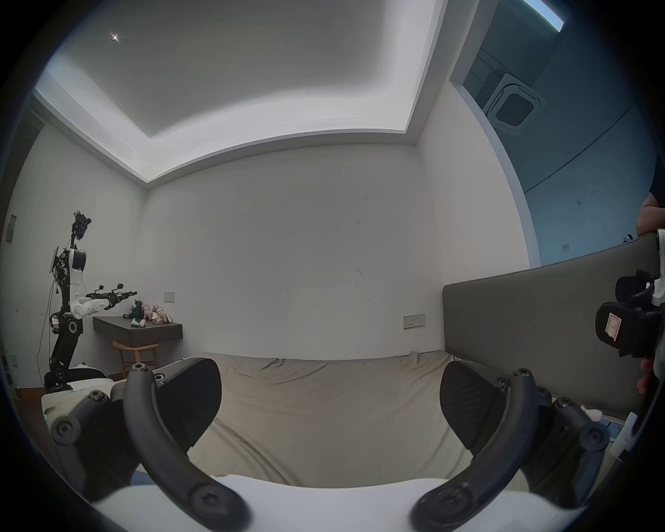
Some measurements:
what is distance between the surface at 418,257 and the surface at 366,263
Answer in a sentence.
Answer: Going straight from the surface at 418,257 to the surface at 366,263 covers 0.42 metres.
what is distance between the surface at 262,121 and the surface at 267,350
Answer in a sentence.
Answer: Going straight from the surface at 262,121 to the surface at 267,350 covers 2.03 metres.
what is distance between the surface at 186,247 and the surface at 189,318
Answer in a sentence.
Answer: Going straight from the surface at 186,247 to the surface at 189,318 covers 0.68 metres.
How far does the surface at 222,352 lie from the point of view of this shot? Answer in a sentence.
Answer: The distance from the camera to the surface at 222,352 comes out to 1.40 metres.
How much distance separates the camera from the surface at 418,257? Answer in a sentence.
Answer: In camera coordinates, the surface at 418,257 has a depth of 1.46 metres.
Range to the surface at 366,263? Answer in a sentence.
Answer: The photo places the surface at 366,263 at a depth of 1.47 metres.
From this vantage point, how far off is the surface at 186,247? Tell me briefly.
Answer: The surface at 186,247 is at a depth of 1.56 metres.
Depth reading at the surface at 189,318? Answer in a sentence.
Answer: Measured from the camera, the surface at 189,318 is 1.45 metres away.
